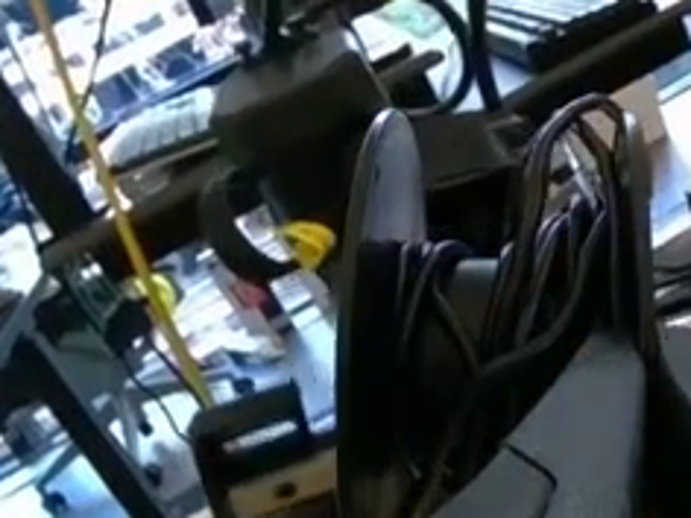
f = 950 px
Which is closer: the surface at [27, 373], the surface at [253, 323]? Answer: surface at [27, 373]
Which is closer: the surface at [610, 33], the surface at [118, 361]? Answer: surface at [610, 33]
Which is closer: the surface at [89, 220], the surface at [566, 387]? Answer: surface at [566, 387]
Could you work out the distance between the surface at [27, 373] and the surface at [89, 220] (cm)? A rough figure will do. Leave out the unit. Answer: 125
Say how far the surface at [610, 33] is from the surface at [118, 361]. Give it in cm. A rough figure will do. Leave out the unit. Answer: 217
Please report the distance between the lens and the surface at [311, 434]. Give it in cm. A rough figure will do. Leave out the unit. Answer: 30
